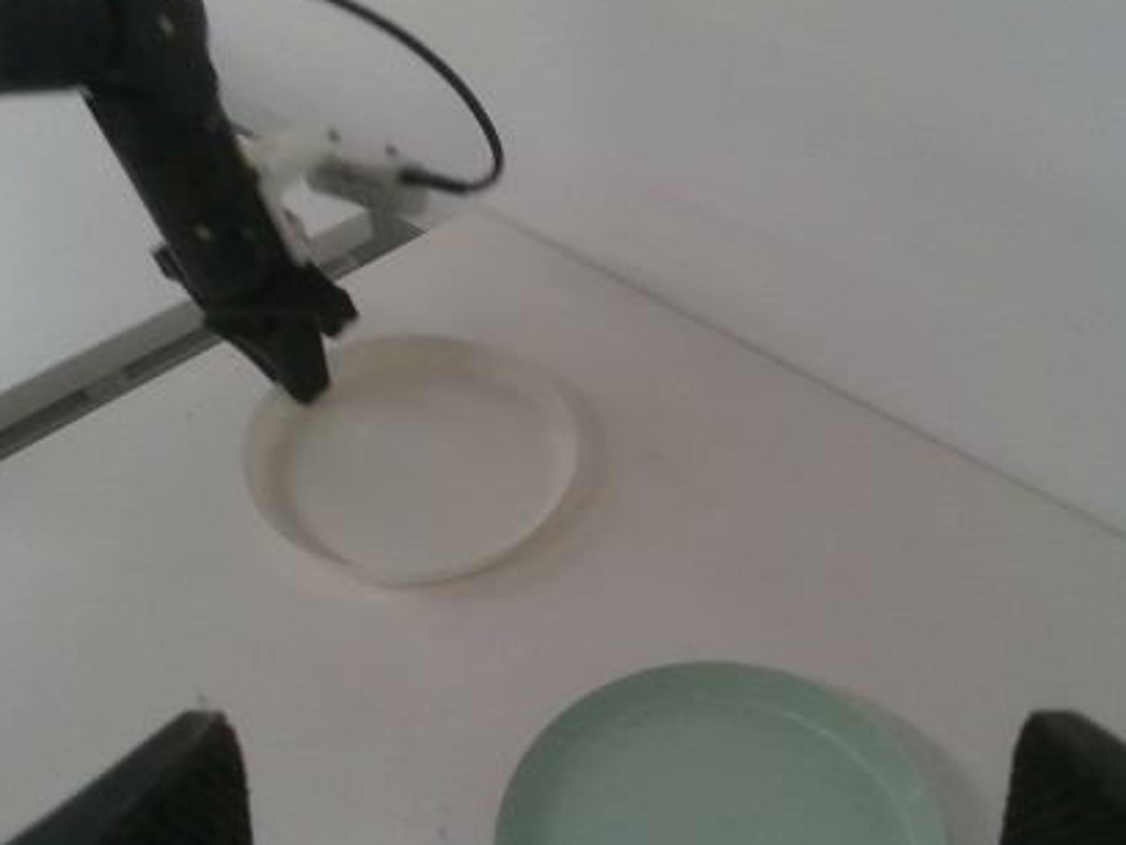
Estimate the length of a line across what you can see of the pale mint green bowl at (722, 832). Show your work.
Actual size ≈ 18.4 cm
Edge pixels: (499, 817), (940, 817)
Size in the image = 940 - 499 = 441 px
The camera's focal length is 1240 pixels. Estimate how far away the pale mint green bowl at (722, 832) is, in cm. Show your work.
Distance = focal length × actual size / size in the image = 1240 × 18.4 / 441 = 51.7 cm
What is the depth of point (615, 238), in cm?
82.6
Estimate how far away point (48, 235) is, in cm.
90.7
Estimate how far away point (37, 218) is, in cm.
92.3
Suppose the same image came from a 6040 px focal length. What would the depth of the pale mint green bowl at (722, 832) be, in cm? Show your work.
Distance = focal length × actual size / size in the image = 6040 × 18.4 / 441 = 252.0 cm
